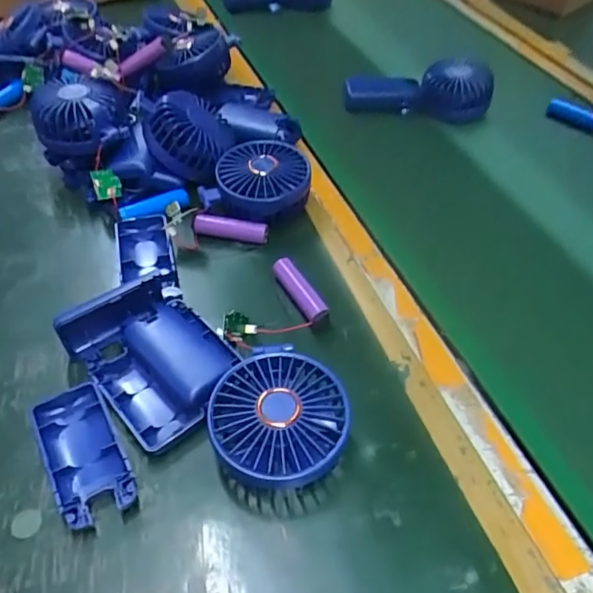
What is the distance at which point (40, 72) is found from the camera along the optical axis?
24.91 inches

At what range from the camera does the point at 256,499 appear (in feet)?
1.091

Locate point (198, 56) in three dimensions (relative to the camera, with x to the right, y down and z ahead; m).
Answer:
(-0.112, -0.275, 0.610)

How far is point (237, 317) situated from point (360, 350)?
0.098 m

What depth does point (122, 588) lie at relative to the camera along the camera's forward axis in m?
0.297

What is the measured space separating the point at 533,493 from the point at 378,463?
97 mm

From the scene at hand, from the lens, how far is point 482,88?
0.658 meters

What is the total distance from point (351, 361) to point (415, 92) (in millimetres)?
416

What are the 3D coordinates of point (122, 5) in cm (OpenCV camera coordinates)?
(-27.6, -46.2, 84.7)

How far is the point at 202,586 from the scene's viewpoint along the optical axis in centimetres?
29.9

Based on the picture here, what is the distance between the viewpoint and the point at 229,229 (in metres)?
0.487

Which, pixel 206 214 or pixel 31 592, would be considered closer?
pixel 31 592

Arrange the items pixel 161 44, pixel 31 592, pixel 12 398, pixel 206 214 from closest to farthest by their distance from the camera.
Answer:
1. pixel 31 592
2. pixel 12 398
3. pixel 206 214
4. pixel 161 44

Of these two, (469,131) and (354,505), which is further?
(469,131)

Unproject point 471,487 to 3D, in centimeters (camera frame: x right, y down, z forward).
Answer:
(11.1, 12.1, 33.8)

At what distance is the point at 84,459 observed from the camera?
13.61 inches

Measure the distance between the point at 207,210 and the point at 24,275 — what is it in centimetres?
16.5

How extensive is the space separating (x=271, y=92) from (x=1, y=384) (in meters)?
0.433

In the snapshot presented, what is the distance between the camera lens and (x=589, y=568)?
31.1cm

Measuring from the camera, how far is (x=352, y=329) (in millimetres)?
425

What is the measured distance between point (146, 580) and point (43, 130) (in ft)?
1.380

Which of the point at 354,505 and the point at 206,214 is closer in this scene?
the point at 354,505

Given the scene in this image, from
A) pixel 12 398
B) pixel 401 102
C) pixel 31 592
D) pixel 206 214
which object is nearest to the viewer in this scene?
pixel 31 592
